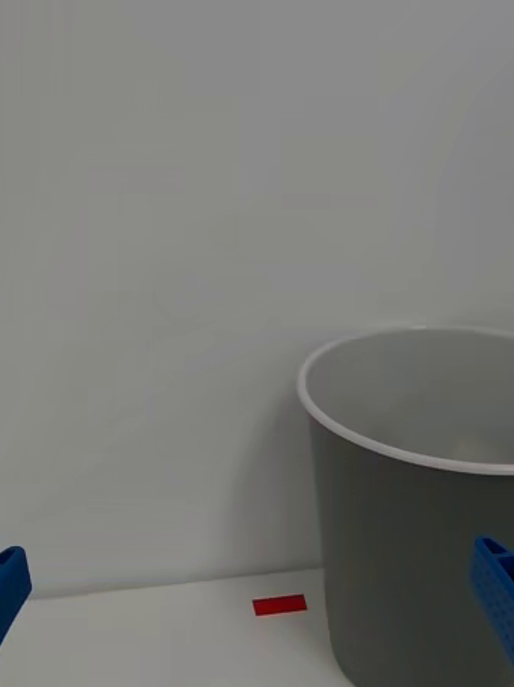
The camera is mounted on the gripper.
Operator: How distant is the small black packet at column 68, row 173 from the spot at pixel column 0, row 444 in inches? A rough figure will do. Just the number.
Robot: not in frame
Operator: Where in the image do you see the gray bin, and how far from the camera (in inches)?
Robot: column 461, row 539, 12 in
